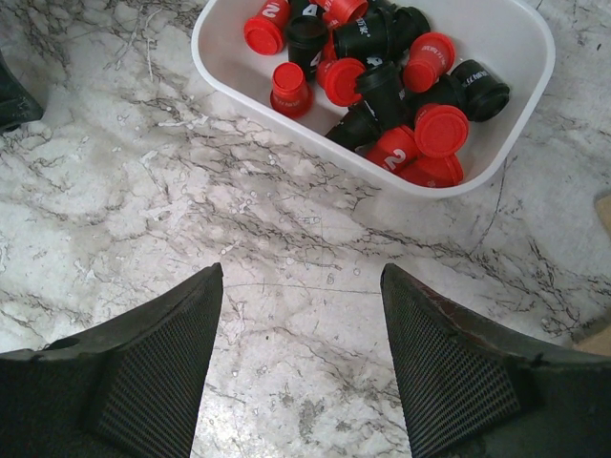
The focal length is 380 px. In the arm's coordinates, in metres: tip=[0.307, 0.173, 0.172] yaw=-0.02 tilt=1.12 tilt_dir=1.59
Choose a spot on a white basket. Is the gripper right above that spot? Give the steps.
White basket: pixel (501, 33)
Spot straight below the gripper: (318, 299)
Error right in the image ≈ 0.145 m
Error up in the image ≈ 0.193 m
Image right, in the arm's axes = (cos(yaw), sin(yaw)) = (cos(-0.02), sin(-0.02)) = (1.000, -0.020)
Image up, in the arm's axes = (-sin(yaw), cos(yaw)) = (0.020, 1.000)
Move = error right * image right + error up * image up = 0.145 * (1.000, -0.020) + 0.193 * (0.020, 1.000) = (0.149, 0.190) m
New position = tip + move = (0.307, 0.173) + (0.149, 0.190) = (0.456, 0.363) m
Distance to move = sqrt(0.149^2 + 0.190^2) = 0.241 m
Lined up (within 0.02 m)? 0.241 >= 0.02, so no
